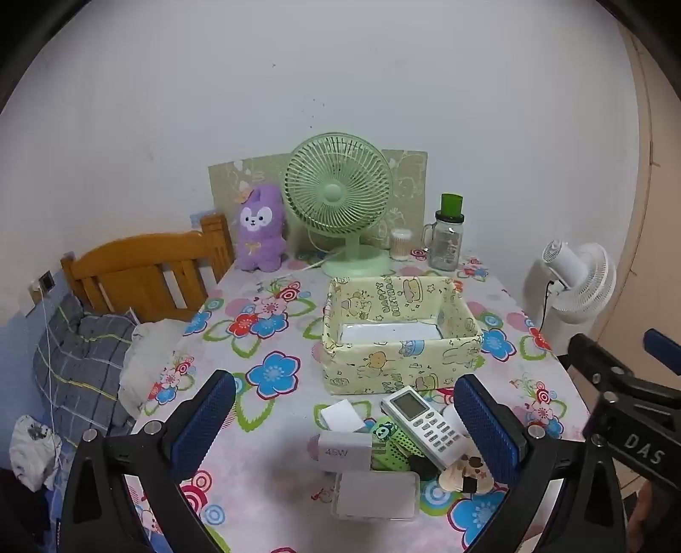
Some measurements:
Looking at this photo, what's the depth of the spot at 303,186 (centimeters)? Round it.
46

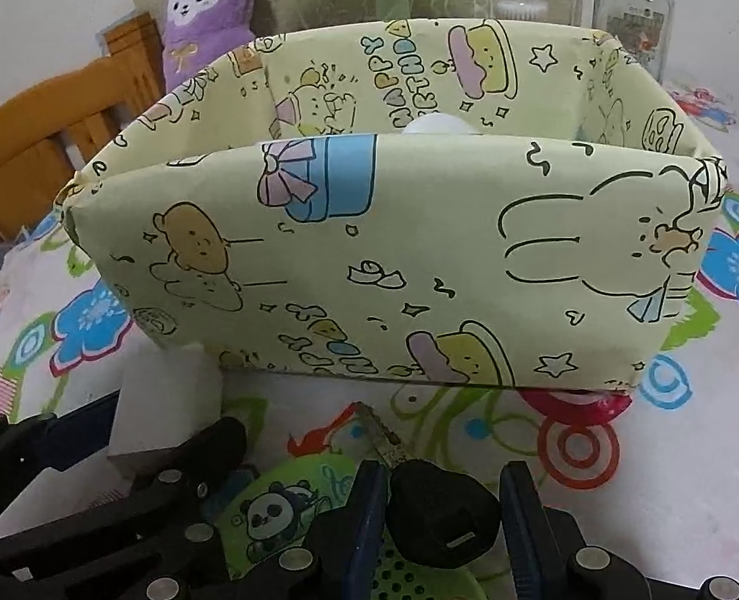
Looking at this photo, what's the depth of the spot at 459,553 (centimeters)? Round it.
10

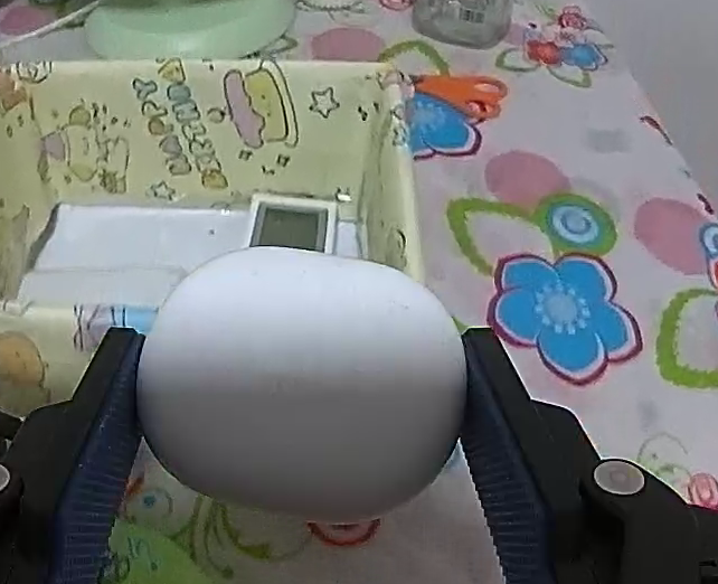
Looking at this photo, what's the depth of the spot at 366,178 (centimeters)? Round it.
32

